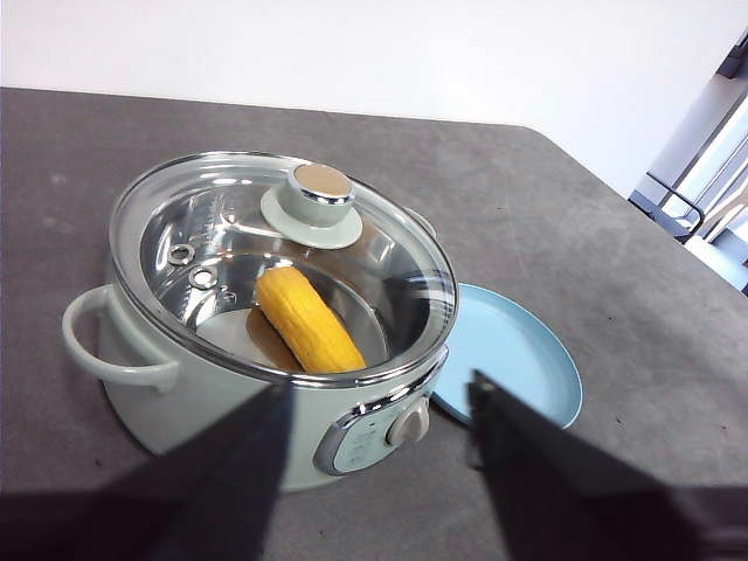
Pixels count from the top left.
Query: distance camera the pot near (188, 345)
Result: 0.284 m
Query: Depth estimate for the corn near (289, 300), please.
Result: 0.410 m
Query: Is the plate near (497, 338) or is the lid near (195, 234) the farther one from the camera?
Result: the plate
Query: What's the real length of the lid near (195, 234), longest dimension?
Result: 0.240 m
Query: How far apart are the lid near (195, 234) and the plate near (497, 338) in real space, point to point?
Result: 0.337 m
